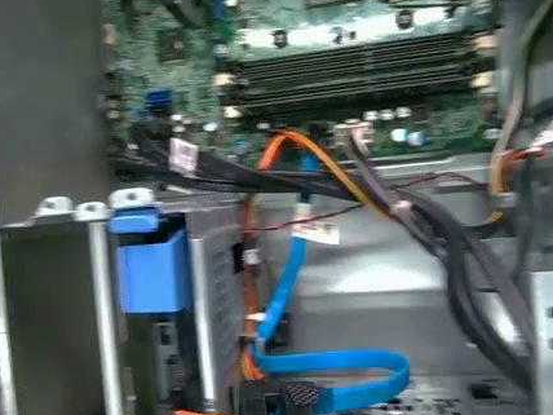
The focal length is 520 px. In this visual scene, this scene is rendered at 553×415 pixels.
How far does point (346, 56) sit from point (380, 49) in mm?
20

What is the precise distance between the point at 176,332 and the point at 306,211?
109 millimetres

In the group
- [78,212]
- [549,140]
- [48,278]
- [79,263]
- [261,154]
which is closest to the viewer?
[78,212]

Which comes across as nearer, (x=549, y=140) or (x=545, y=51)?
(x=549, y=140)

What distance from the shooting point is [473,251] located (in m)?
0.241

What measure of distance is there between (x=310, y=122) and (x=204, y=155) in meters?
0.077

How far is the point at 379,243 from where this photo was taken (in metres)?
0.337

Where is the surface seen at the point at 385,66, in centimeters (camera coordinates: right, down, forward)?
(6.4, -8.3, 30.7)

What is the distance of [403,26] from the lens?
1.021ft

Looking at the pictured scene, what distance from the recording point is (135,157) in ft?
0.998

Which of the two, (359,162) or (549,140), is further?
(359,162)

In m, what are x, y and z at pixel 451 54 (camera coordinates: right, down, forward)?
(0.100, -0.088, 0.301)

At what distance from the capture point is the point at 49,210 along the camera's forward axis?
0.200 meters

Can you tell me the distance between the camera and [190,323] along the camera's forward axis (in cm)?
20.4

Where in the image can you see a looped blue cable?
(348,360)

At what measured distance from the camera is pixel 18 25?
232 millimetres

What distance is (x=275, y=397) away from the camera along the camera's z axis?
0.501 feet

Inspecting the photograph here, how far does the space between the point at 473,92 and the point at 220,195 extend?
0.160 metres
